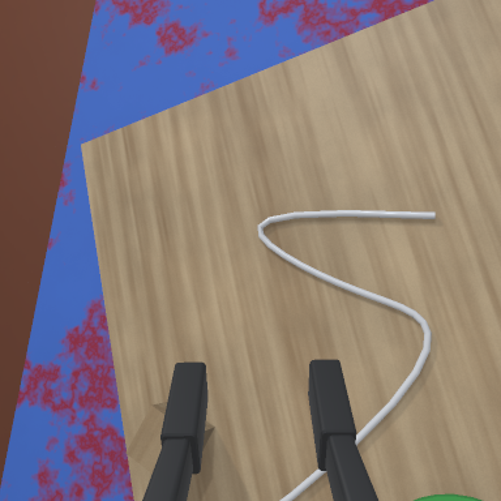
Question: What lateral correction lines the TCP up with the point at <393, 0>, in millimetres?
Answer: 81 right

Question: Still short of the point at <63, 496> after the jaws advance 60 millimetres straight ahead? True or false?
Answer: true

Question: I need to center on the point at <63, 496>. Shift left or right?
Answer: left

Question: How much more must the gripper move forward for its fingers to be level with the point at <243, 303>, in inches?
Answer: 4.7

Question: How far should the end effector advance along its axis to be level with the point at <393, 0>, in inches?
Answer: 8.1

